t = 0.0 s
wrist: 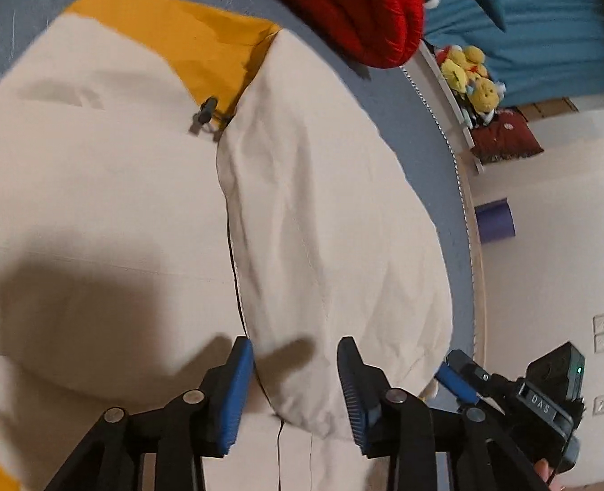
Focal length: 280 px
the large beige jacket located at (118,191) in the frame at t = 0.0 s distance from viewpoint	120 mm
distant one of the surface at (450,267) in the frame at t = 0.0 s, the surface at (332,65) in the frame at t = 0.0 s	The surface at (450,267) in the frame at t = 0.0 s
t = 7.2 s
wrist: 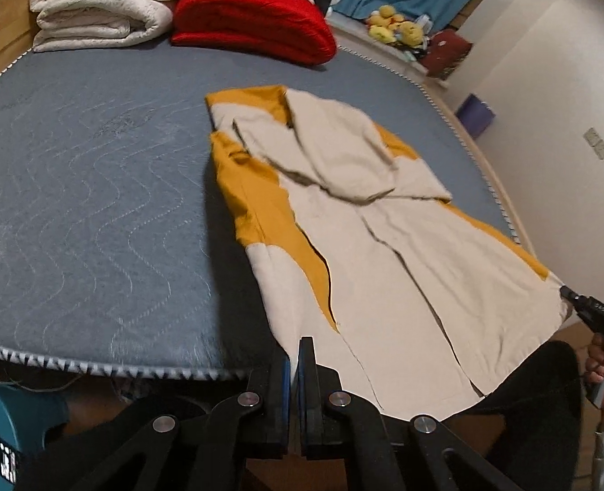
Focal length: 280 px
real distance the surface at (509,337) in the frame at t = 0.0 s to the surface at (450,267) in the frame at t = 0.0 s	742 mm
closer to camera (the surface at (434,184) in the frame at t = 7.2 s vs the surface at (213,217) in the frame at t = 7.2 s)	The surface at (213,217) in the frame at t = 7.2 s
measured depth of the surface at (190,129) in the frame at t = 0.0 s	160 mm
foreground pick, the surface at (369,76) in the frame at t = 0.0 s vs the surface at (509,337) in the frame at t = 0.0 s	The surface at (369,76) in the frame at t = 0.0 s
